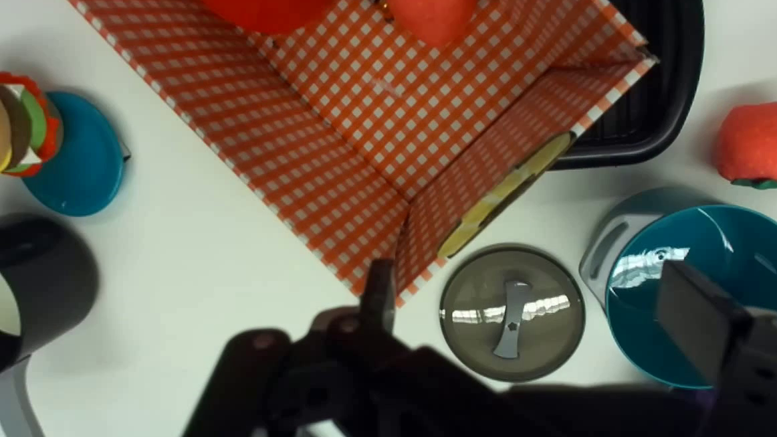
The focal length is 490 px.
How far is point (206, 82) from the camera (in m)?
0.272
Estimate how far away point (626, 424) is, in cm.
8.7
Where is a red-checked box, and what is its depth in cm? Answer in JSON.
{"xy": [294, 166], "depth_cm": 27.9}
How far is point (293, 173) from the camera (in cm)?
27.4
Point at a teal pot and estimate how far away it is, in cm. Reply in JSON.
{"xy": [749, 259], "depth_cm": 32.3}
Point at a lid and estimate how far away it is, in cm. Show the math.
Pixel: (536, 335)
Opposite edges: (462, 263), (563, 364)
Size in pixels = sqrt((563 - 462)^2 + (364 - 263)^2) = 143 px
Actual size ≈ 11.5 cm
Distance from the camera = focal length * actual size / size in pixels = 490 * 11.5 / 143 = 39.4 cm
